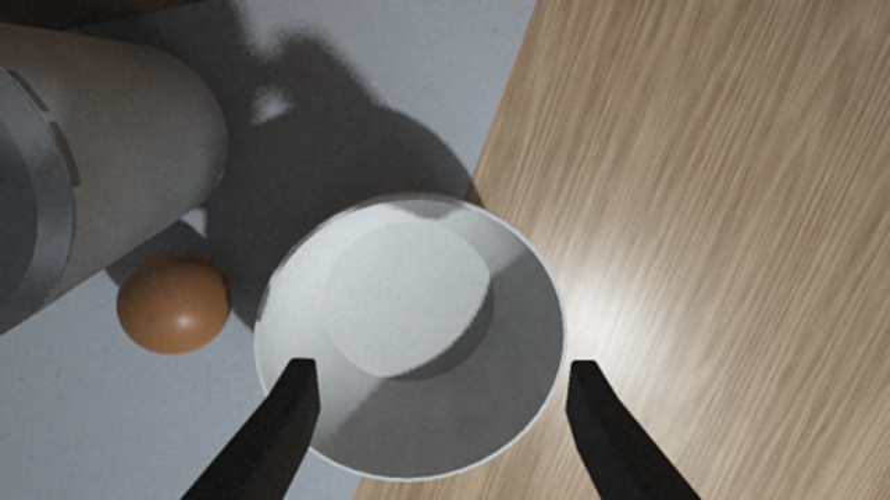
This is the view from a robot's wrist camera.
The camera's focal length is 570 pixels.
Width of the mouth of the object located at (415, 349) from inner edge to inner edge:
10.7 cm
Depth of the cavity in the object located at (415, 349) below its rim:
4.2 cm
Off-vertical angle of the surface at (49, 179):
45°
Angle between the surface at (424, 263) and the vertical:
90°
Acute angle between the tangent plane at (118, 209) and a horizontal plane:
90°
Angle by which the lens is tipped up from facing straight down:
17°
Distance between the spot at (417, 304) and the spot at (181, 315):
9.0 cm
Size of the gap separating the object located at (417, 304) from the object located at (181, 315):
2.0 cm
